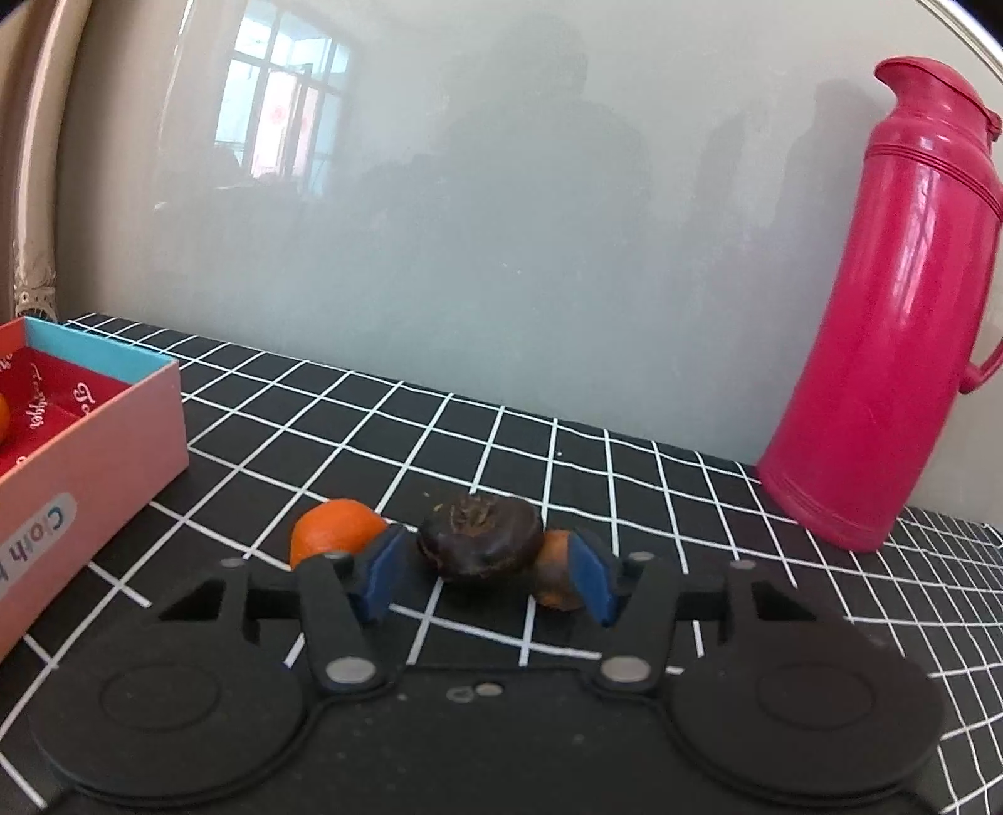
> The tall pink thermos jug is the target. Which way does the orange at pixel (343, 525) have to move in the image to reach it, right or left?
Right.
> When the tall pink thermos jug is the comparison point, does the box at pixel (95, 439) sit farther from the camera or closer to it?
Closer.
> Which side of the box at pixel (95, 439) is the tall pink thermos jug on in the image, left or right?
Right.
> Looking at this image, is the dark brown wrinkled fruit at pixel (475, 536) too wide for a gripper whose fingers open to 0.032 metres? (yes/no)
Yes.
